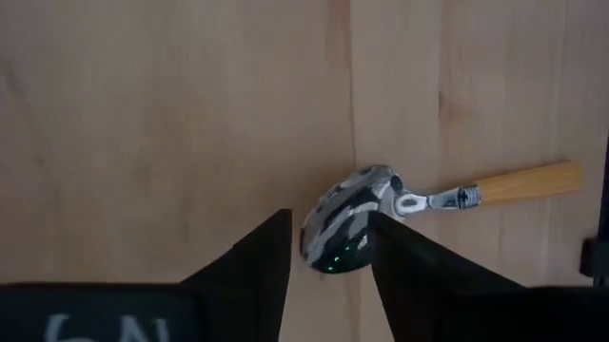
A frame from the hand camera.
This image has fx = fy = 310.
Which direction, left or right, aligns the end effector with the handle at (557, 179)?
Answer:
Right
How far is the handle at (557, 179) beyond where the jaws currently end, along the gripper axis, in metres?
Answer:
0.065 m
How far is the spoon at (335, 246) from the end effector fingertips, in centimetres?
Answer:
0.7 cm
